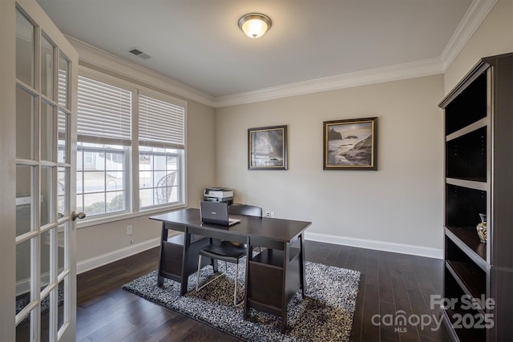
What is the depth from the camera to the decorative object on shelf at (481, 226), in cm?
157.6
